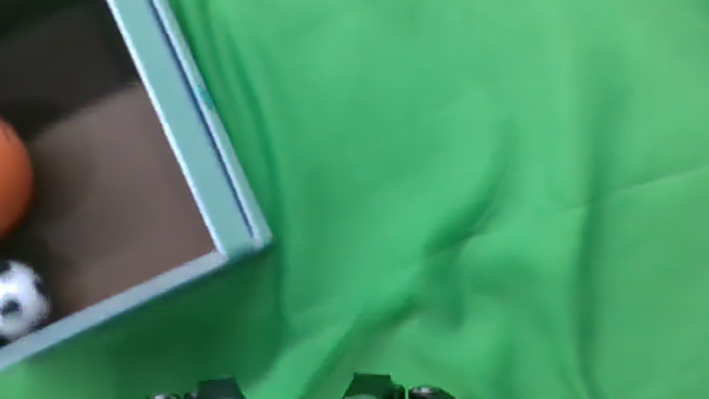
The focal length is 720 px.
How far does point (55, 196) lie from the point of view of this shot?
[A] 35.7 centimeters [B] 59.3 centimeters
A
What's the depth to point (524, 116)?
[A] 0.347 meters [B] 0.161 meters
A
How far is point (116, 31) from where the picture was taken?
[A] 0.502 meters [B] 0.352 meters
B
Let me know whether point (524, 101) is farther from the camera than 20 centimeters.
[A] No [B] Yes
B
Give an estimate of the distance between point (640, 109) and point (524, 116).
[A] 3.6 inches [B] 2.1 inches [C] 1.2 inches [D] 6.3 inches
B
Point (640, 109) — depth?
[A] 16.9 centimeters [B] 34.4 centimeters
B
